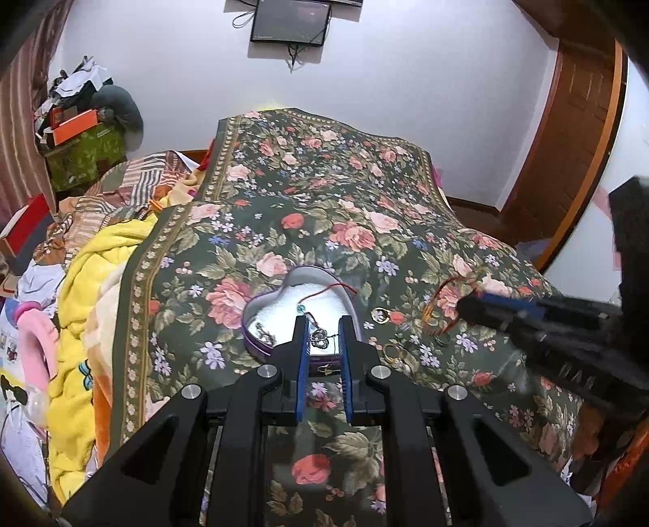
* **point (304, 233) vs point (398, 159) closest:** point (304, 233)
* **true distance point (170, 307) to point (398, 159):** 79.6 cm
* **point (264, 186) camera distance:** 53.5 cm
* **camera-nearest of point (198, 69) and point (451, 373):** point (451, 373)
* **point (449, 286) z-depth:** 30.5 cm
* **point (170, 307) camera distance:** 20.6 cm
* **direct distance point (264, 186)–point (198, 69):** 118.7 cm
